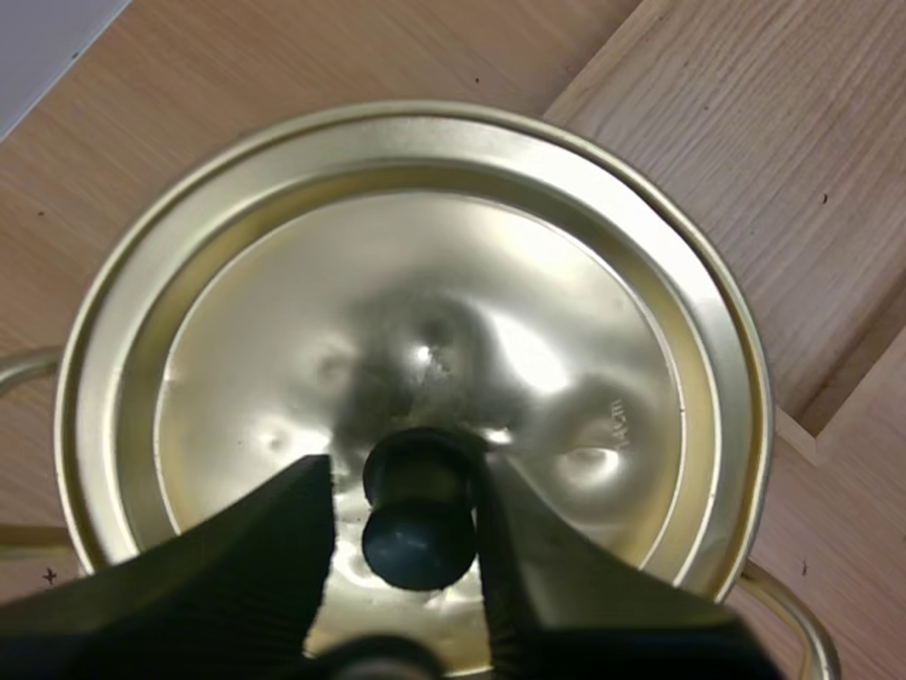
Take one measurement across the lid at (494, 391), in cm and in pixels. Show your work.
Actual span ≈ 15.9 cm
Endpoints: (73, 336), (769, 428)
Span in pixels = √((769 - 73)² + (428 - 336)²) = 702 px
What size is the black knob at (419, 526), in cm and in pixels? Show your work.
Actual span ≈ 3.5 cm
Endpoints: (419, 429), (419, 590)
Span in pixels = 590 - 429 = 161 px
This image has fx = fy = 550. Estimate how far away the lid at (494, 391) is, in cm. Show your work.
Depth = focal length × actual span / span in pixels = 550 × 15.9 / 702 = 12.5 cm
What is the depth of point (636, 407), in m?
0.134
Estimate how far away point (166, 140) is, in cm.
20.7
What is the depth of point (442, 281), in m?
0.127
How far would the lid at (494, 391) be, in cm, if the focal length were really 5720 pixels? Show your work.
Depth = focal length × actual span / span in pixels = 5720 × 15.9 / 702 = 129.6 cm
